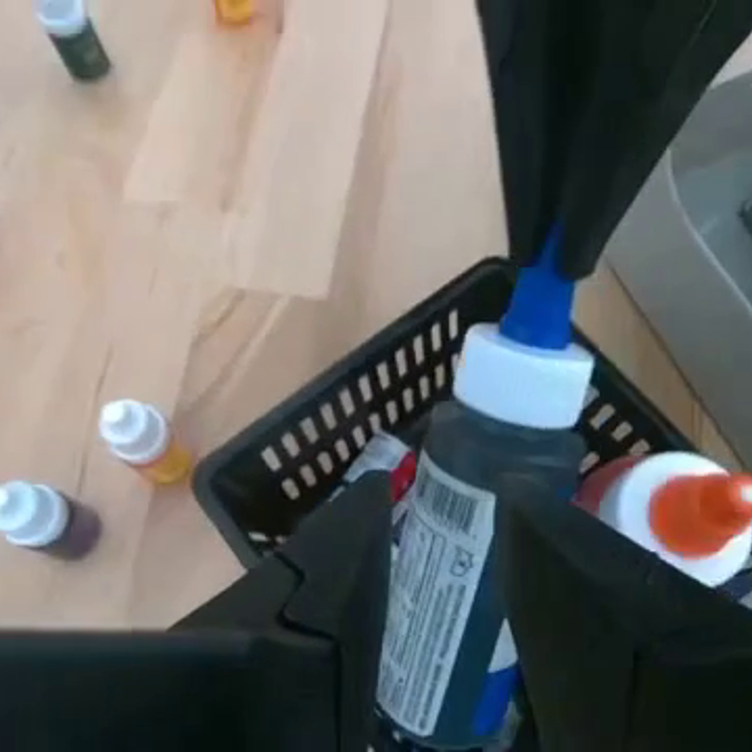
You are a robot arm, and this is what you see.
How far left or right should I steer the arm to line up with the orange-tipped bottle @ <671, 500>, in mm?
My estimate is 41 mm right.

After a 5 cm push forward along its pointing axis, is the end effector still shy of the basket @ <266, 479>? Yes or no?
Yes

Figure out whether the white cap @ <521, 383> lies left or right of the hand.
I'm going with right.

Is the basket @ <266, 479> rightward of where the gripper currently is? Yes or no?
No

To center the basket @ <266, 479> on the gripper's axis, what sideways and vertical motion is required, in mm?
Shift 47 mm left and 38 mm down.

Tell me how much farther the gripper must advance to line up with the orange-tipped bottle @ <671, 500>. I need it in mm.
The orange-tipped bottle @ <671, 500>: 14 mm.

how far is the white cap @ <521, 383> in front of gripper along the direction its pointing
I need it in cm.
2.8 cm more.

